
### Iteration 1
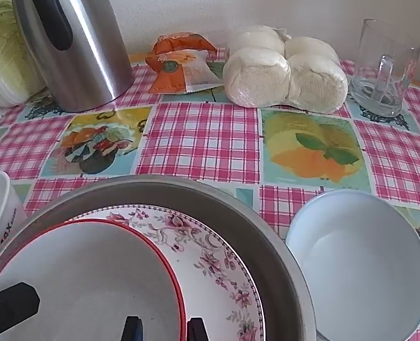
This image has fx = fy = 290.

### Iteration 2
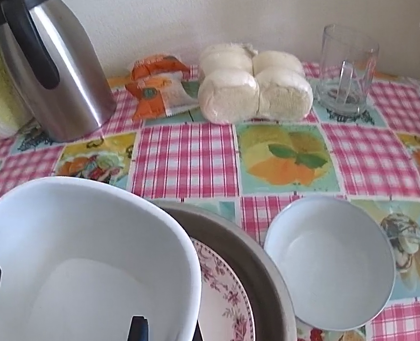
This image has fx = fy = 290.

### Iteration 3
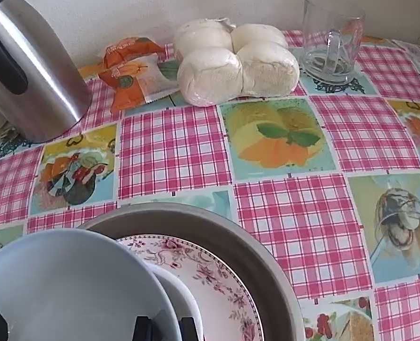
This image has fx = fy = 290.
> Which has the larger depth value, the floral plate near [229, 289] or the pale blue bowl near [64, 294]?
the floral plate
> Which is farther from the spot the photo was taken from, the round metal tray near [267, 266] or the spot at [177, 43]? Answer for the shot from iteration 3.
the spot at [177, 43]
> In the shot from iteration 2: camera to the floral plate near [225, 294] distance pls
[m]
0.201m
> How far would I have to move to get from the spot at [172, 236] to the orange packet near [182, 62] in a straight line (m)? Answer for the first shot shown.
0.246m
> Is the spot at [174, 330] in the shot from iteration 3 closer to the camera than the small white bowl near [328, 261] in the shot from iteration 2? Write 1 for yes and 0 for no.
1
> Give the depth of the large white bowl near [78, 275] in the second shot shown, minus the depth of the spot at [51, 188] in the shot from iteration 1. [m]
-0.150m
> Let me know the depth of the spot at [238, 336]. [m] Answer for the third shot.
0.182m
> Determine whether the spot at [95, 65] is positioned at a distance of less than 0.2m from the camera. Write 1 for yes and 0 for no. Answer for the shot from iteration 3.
0
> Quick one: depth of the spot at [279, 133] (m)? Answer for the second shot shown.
0.371m
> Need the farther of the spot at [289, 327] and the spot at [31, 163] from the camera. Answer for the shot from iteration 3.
the spot at [31, 163]
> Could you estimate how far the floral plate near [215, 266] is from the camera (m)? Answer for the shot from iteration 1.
0.177m
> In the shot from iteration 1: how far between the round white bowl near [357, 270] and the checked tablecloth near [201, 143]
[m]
0.197m
